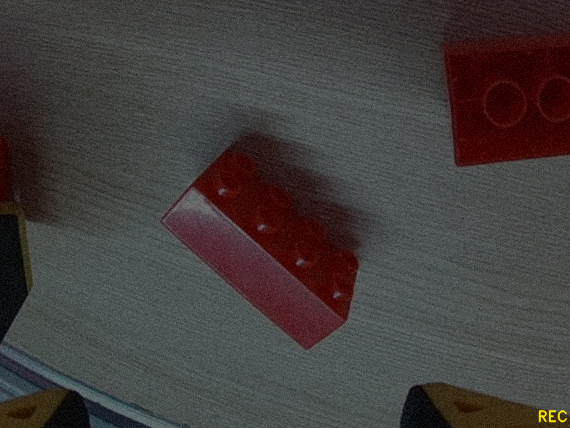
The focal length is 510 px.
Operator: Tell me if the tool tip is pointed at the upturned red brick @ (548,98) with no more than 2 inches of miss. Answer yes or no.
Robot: no
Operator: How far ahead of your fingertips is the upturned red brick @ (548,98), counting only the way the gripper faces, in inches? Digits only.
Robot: 2.1
